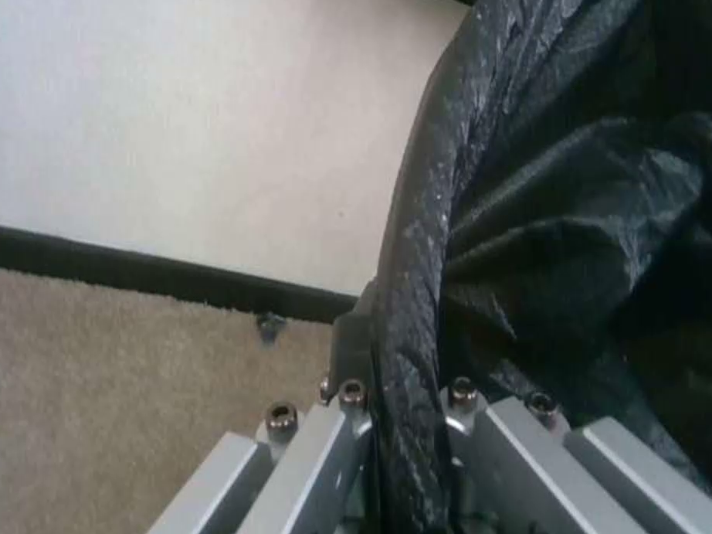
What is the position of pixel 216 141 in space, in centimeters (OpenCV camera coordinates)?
(-16.0, -10.8, 43.2)

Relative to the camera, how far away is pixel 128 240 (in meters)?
0.497

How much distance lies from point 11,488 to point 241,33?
41.0 centimetres

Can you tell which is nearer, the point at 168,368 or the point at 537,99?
the point at 537,99

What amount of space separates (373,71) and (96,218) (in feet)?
1.214

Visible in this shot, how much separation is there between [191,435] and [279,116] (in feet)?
1.005

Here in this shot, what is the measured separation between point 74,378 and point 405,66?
1.545 feet

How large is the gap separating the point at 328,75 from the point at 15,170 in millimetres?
364

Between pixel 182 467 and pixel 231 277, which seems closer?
pixel 182 467

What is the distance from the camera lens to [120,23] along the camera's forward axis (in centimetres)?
35.3

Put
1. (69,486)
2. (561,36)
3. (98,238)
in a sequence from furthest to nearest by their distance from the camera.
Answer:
(98,238), (69,486), (561,36)

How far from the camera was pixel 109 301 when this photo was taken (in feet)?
1.668

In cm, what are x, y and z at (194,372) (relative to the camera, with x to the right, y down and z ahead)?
(-21.6, 10.5, 50.0)

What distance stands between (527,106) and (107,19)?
38.1cm

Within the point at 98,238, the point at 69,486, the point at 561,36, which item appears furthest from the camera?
the point at 98,238

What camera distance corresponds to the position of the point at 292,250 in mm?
542

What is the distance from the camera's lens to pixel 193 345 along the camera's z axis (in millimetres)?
519

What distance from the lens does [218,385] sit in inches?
19.82

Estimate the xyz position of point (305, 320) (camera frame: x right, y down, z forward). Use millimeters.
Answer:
(-82, 65, 606)

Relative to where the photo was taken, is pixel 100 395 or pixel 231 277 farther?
pixel 231 277

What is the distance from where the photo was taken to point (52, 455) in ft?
1.303

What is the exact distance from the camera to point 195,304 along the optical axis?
21.78 inches

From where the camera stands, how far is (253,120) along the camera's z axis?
16.67 inches
